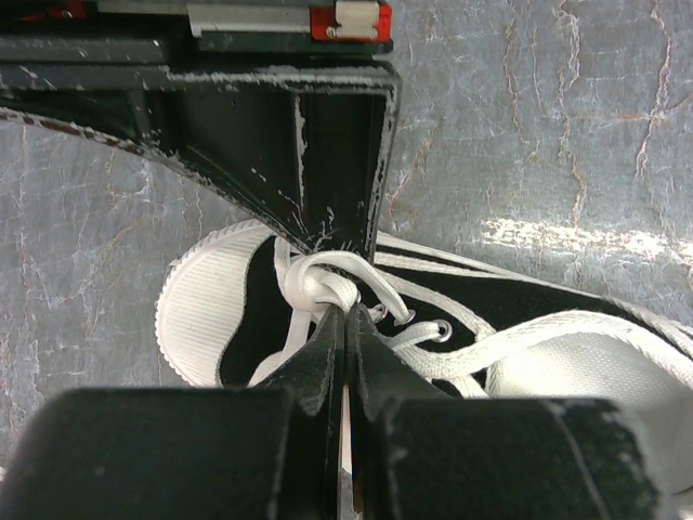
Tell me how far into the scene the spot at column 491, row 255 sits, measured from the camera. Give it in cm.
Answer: 20.6 cm
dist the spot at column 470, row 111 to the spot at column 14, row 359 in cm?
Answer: 30.2 cm
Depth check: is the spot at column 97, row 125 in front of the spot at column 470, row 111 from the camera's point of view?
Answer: Yes
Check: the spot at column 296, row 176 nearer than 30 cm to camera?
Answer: Yes
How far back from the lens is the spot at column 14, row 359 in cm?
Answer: 25.6 cm
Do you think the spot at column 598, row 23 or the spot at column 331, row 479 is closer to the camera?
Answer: The spot at column 331, row 479
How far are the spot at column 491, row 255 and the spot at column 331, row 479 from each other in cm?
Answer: 16.5 cm
